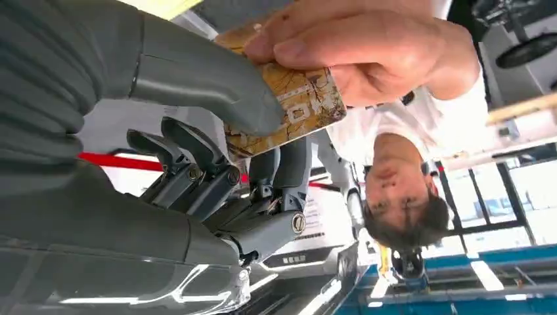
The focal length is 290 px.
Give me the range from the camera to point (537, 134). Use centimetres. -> 207.9 centimetres
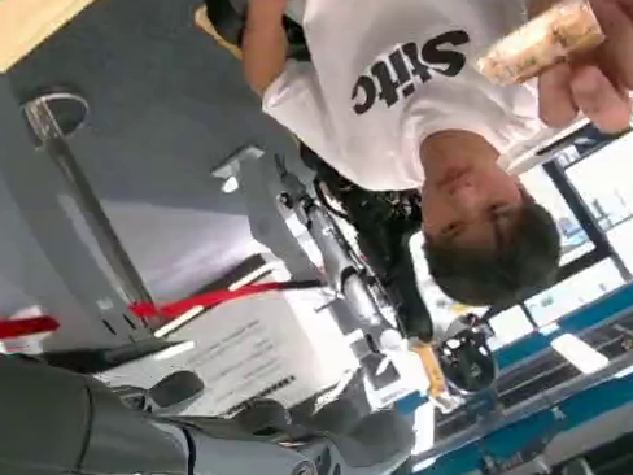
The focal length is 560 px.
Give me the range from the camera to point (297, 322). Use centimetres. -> 601.0 centimetres
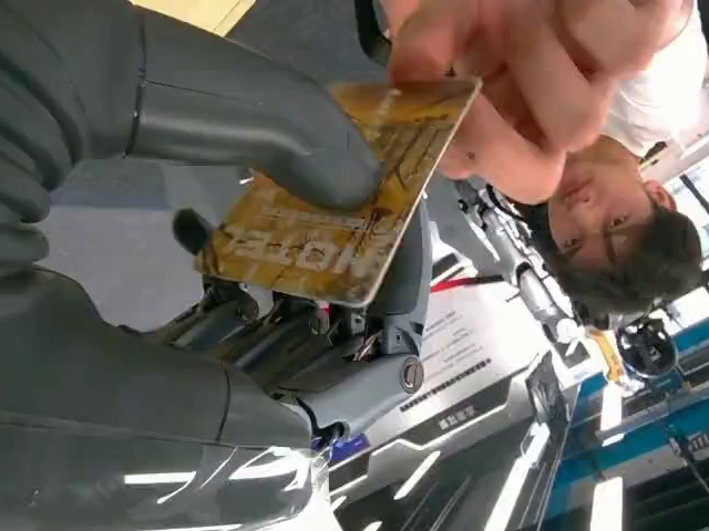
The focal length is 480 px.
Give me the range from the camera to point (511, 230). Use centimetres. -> 174.0 centimetres
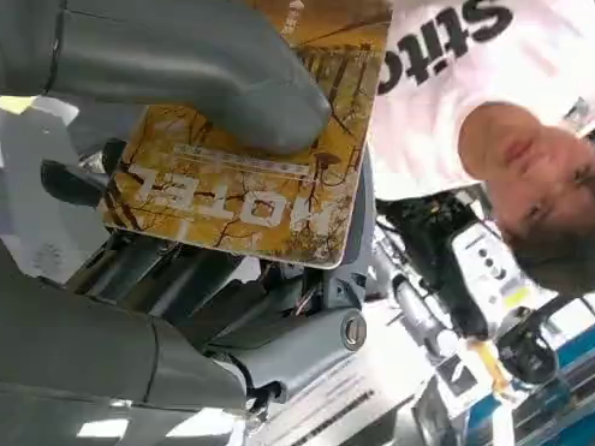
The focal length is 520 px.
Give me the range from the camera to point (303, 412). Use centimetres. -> 597.6 centimetres
